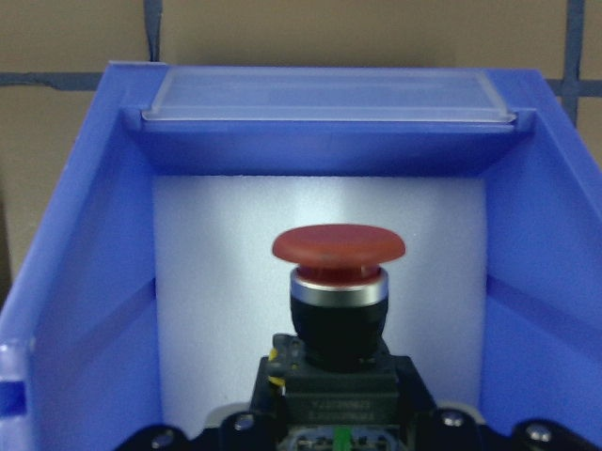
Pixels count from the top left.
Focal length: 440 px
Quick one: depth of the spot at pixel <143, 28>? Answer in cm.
~23.8 centimeters.
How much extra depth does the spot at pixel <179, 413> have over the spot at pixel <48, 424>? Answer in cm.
~11.3 centimeters.
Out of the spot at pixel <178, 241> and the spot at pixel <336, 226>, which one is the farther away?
The spot at pixel <178, 241>.
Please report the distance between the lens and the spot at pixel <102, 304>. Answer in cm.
~16.6 centimeters.
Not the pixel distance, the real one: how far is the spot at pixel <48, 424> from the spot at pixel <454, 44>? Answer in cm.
~25.5 centimeters.
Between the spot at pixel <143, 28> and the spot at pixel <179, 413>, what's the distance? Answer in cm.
~21.3 centimeters.
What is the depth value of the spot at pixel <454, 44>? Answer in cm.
~24.5 centimeters.
